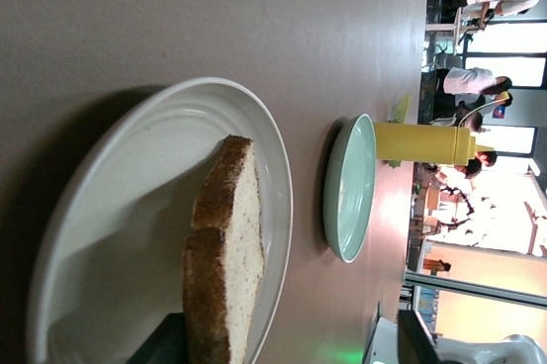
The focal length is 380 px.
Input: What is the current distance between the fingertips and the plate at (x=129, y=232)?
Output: around 3.4 inches
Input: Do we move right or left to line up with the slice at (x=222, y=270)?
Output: left
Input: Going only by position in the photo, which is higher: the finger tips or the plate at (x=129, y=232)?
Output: the plate at (x=129, y=232)
